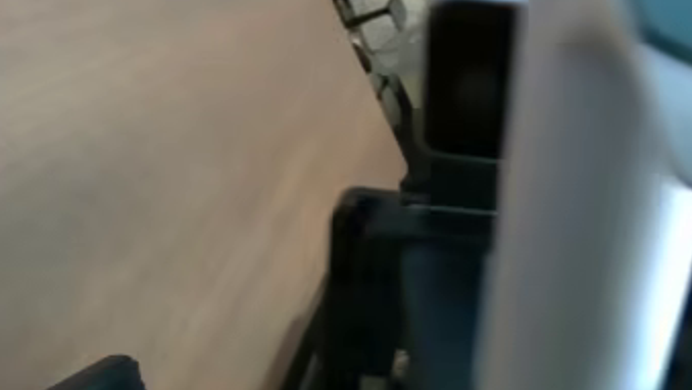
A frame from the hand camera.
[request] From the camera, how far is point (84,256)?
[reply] ~14.7 inches
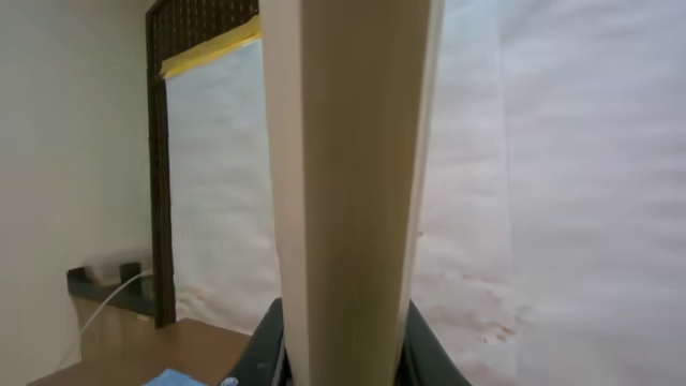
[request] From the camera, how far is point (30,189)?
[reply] ~51.5 inches
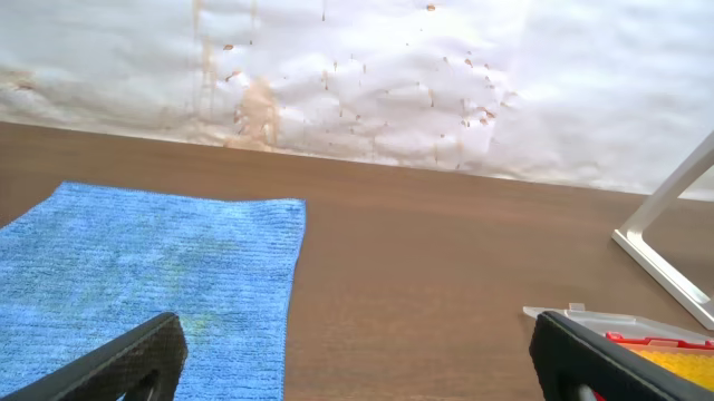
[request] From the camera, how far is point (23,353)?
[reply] ~10.0 inches
